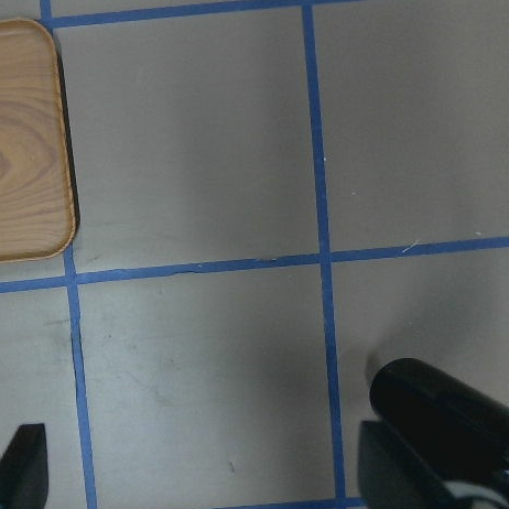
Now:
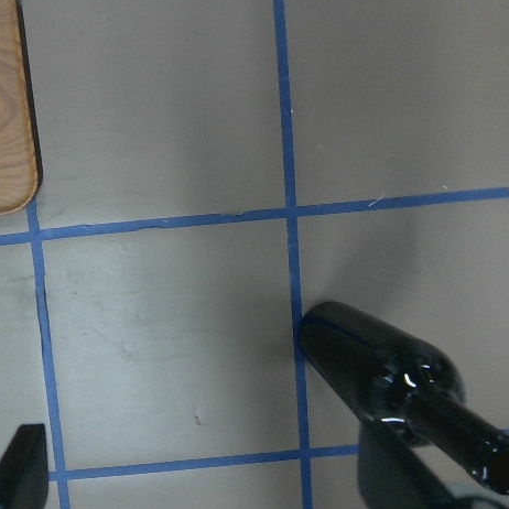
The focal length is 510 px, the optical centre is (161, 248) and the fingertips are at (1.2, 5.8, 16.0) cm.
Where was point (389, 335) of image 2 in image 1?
[453, 389]
